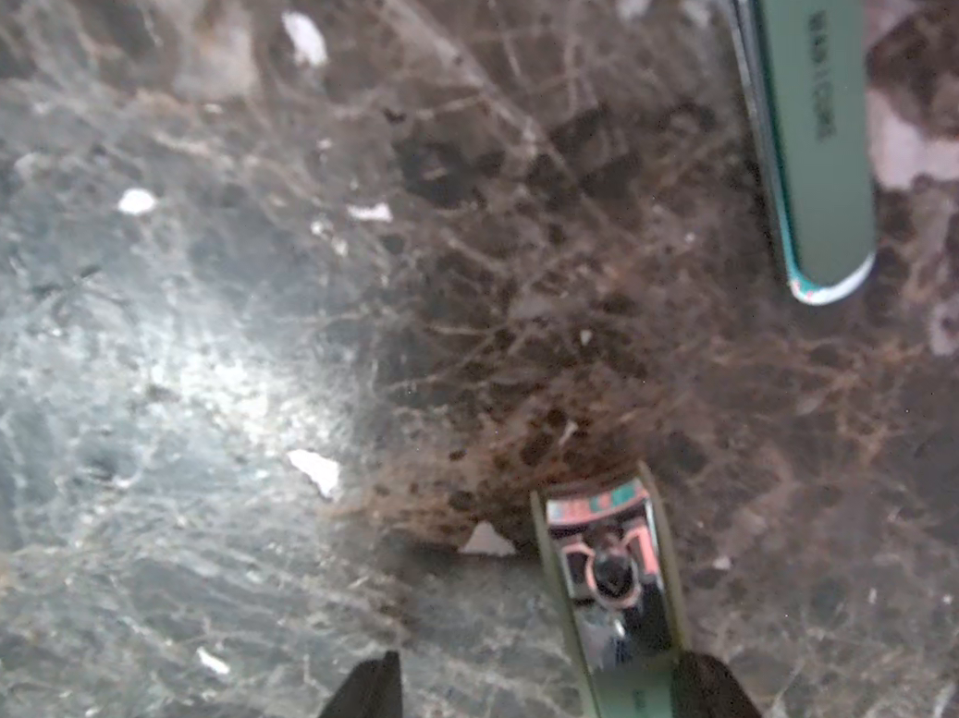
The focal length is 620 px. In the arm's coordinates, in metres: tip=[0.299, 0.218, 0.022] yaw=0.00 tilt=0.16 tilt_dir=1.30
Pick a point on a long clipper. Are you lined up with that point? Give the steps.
Long clipper: at (602, 522)
Spot straight below the gripper: (530, 642)
Error right in the image ≈ 0.010 m
Error up in the image ≈ 0.025 m
Image right, in the arm's axes = (cos(yaw), sin(yaw)) = (cos(0.00), sin(0.00)) = (1.000, 0.000)
Image up, in the arm's axes = (-sin(yaw), cos(yaw)) = (0.000, 1.000)
Move = error right · image right + error up · image up = 0.010 · (1.000, 0.000) + 0.025 · (0.000, 1.000) = (0.010, 0.025) m
Goal = tip + move = (0.299, 0.218) + (0.010, 0.025) = (0.309, 0.243) m
Length of the move = √(0.010² + 0.025²) = 0.027 m
Lined up (within 0.02 m)? 0.027 ≥ 0.02, so no
